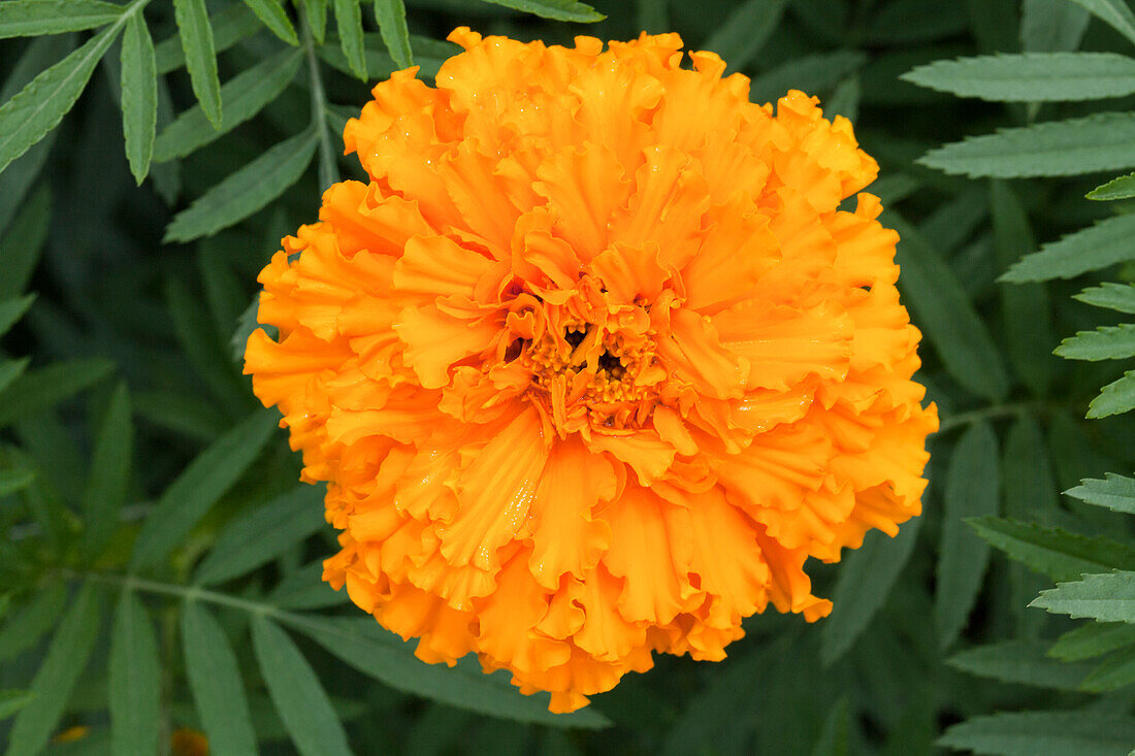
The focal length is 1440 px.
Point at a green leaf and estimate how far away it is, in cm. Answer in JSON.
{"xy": [430, 678], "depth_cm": 18.7}
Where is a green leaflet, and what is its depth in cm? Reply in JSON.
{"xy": [954, 533], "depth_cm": 19.2}
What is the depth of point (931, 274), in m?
0.193
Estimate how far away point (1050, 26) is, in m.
0.176
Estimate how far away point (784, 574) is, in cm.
15.8
